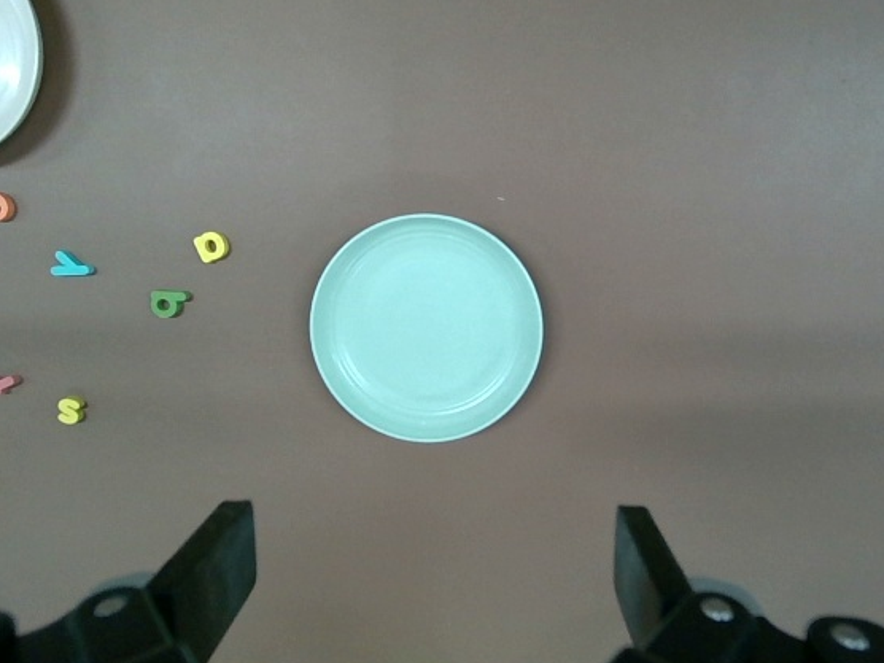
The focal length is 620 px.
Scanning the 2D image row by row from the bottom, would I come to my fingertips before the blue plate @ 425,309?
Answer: Yes
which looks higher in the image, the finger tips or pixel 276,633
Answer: The finger tips
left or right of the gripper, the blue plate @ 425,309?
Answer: Left
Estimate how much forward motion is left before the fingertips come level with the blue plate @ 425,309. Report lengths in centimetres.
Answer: Approximately 38.0 cm
